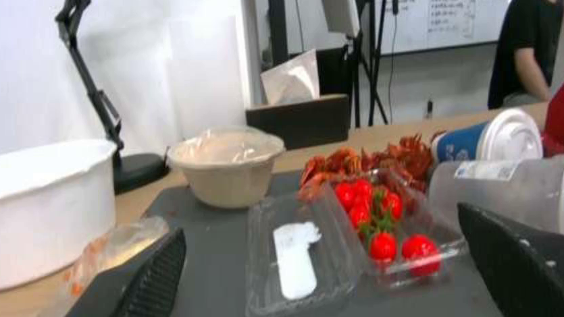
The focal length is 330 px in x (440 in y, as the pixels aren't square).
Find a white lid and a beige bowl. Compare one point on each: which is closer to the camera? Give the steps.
White lid: at (512, 136), depth ≈ 38.0 cm
Beige bowl: at (225, 163), depth ≈ 44.3 cm
Depths: 38.0 < 44.3
Closer: white lid
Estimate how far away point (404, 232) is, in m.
0.36
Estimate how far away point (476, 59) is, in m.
2.87
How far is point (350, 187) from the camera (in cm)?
43.8
